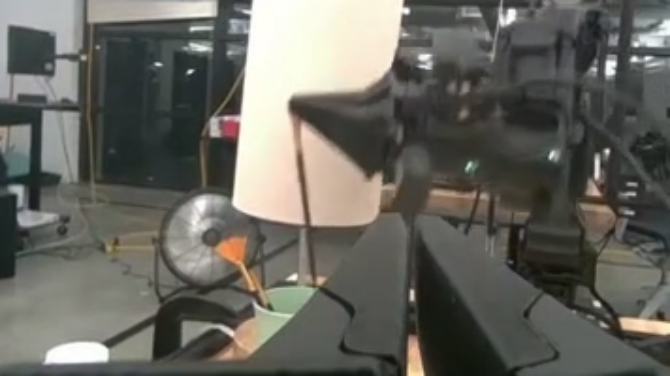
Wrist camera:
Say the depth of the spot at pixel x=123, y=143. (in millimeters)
I'd estimate 5158 mm.

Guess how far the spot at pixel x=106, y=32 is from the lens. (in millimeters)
The spot at pixel x=106, y=32 sits about 5054 mm away.

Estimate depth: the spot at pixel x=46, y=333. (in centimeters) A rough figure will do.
Its depth is about 281 cm.

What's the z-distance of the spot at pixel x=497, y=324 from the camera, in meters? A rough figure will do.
Roughly 0.07 m.

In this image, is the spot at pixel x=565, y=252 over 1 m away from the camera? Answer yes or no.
no

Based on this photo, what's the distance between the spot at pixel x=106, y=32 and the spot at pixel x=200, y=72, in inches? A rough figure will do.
~35 in

